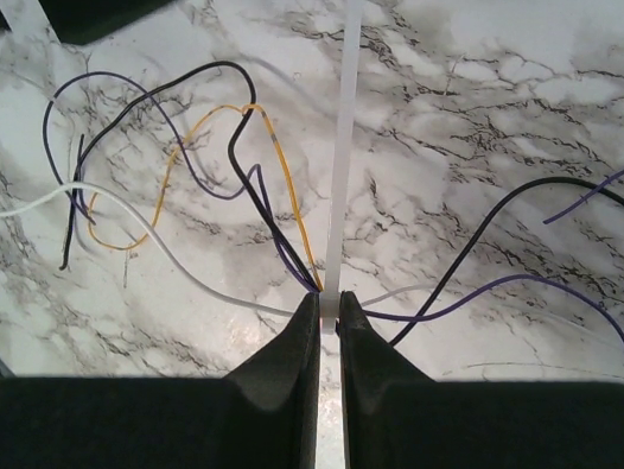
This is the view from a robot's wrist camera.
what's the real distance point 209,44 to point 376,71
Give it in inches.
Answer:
I'd say 4.3 inches.
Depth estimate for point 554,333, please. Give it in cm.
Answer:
The depth is 20.6 centimetres.
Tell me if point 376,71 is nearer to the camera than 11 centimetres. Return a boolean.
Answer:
False
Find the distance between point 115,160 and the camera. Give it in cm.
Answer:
Roughly 31.4 centimetres from the viewpoint.
